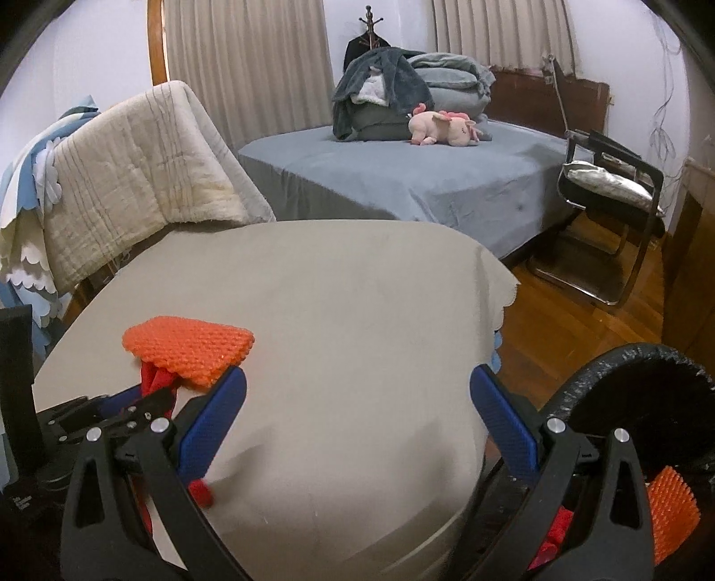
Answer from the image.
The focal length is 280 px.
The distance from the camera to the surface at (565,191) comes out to 29.2 inches.
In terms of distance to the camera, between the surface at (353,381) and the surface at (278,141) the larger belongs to the surface at (278,141).
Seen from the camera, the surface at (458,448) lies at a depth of 5.6 inches.
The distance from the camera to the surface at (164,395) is 6.4 inches.
